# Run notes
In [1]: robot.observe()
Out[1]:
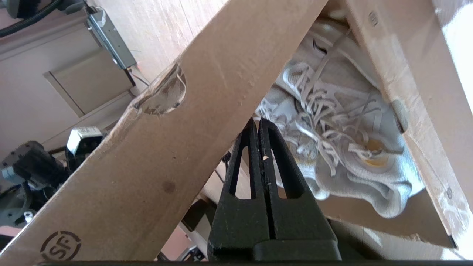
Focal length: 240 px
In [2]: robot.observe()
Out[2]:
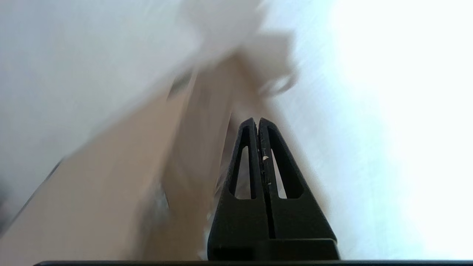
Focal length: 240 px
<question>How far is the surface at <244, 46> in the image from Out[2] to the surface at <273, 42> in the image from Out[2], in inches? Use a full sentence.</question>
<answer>The actual distance between the surface at <244, 46> in the image from Out[2] and the surface at <273, 42> in the image from Out[2] is close to 1.6 inches.</answer>
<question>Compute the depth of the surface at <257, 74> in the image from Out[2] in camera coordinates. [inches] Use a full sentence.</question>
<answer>The distance from the camera to the surface at <257, 74> in the image from Out[2] is 14.0 inches.</answer>
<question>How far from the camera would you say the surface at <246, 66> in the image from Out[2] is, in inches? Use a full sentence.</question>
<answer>The camera sees the surface at <246, 66> in the image from Out[2] at a depth of 14.1 inches.</answer>
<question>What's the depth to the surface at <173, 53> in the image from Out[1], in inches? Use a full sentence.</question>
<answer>The distance from the camera to the surface at <173, 53> in the image from Out[1] is 24.9 inches.</answer>
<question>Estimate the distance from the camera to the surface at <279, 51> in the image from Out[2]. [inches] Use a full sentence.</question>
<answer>From the lens, the surface at <279, 51> in the image from Out[2] is about 13.3 inches away.</answer>
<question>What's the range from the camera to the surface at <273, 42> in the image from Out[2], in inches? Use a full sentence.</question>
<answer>The distance between the lens and the surface at <273, 42> in the image from Out[2] is 13.2 inches.</answer>
